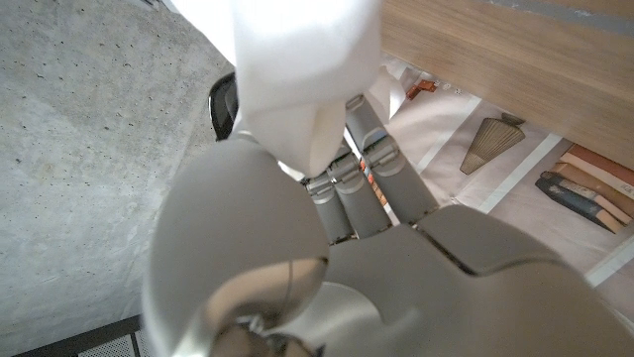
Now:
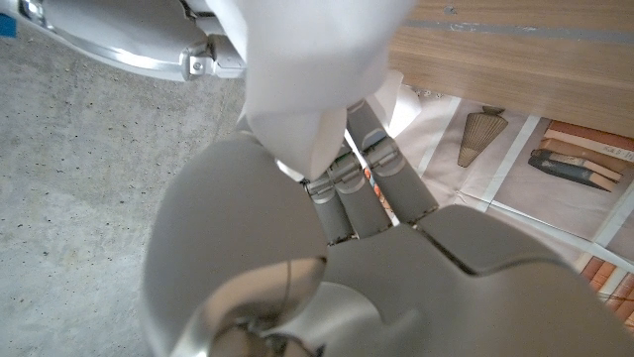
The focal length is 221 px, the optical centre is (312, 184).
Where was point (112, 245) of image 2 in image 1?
[91, 170]
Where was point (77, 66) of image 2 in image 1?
out of view
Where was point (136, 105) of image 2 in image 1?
[133, 26]
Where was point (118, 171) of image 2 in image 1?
[106, 93]
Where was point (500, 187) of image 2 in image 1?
[499, 203]
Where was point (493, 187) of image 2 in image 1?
[491, 202]
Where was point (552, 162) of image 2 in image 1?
[561, 188]
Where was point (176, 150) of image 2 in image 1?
[172, 88]
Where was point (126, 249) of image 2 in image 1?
[105, 178]
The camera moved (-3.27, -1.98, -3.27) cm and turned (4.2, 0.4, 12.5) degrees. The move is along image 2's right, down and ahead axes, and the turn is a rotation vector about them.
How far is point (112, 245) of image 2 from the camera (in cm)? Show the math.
In image 1: (91, 170)
Lens distortion: small
Without the rotation = (91, 170) rotated by (-4.2, -0.4, -12.5) degrees = (91, 235)
Parallax in x = 91 - 112 = -21 px
Pixels from centre = 91 - 312 = -221 px
Depth = (focal length · move right - pixels from centre · move ahead) / parallax = (221 · (-3.27) - (-221) · (-3.27)) / (-21) = (-722.67 - 722.67) / (-21) = -1445.34 / (-21) = 68.8 cm
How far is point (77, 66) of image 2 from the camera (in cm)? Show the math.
In image 1: out of view, so can't triangulate
Depth ≈ 49.8 cm
